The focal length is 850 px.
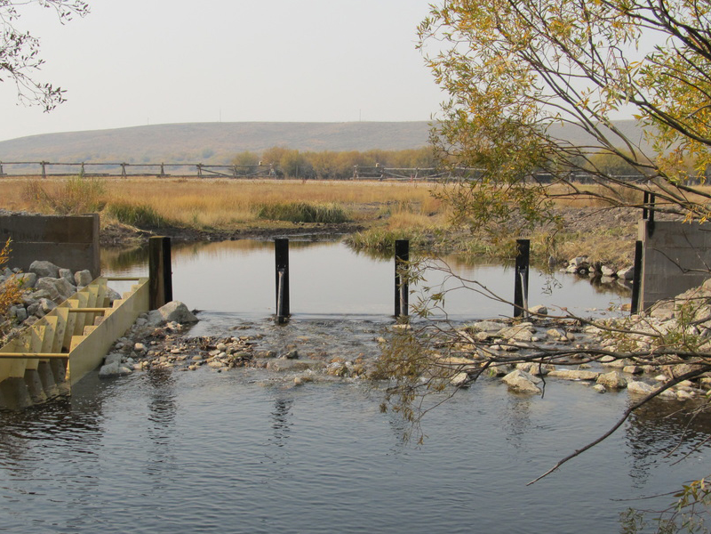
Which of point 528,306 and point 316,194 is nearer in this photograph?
point 528,306

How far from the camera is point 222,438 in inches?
348

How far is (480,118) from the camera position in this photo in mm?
6167

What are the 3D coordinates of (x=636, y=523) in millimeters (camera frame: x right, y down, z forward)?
(2289, 2089, 7014)

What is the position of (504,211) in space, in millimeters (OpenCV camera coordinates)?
(1096, -410, 6317)

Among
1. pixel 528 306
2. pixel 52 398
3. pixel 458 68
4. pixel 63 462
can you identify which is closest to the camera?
pixel 458 68

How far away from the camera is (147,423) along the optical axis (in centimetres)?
921

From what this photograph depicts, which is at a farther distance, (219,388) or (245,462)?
(219,388)

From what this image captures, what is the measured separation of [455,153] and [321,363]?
589 cm

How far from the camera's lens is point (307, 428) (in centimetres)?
912

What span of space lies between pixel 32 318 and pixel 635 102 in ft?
30.9

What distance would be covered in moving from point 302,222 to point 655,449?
27300 mm

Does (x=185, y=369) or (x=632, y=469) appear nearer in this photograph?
(x=632, y=469)

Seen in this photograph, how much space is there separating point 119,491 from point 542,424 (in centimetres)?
453

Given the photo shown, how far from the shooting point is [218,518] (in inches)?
276

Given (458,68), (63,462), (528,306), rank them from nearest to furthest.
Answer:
(458,68) → (63,462) → (528,306)

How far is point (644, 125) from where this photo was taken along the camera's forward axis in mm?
5934

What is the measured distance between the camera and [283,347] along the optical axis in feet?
41.5

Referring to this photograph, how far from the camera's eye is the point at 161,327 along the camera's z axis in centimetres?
1399

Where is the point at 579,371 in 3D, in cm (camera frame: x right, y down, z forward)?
(298, 139, 1143)

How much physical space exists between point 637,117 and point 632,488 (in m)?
3.68

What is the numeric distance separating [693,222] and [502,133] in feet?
30.7

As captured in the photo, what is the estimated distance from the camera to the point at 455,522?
6993 mm
